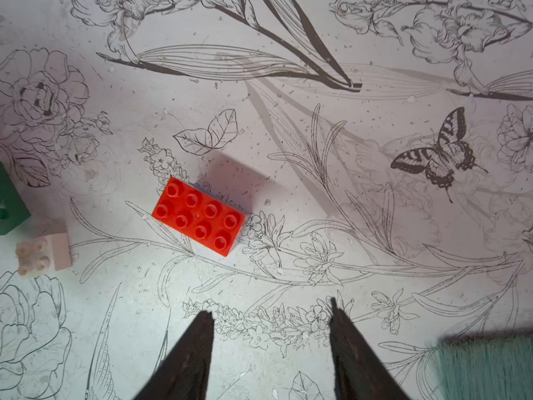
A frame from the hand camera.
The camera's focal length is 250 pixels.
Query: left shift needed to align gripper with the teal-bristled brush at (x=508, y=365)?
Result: No
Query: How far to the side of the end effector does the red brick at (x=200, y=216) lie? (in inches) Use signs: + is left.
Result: 2.1
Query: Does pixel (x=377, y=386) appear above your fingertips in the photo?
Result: No
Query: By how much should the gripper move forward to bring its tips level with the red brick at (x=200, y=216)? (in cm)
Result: 9.0
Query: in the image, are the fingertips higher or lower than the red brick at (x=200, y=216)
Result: Lower
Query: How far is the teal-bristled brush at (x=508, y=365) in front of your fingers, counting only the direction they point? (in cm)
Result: 6.5
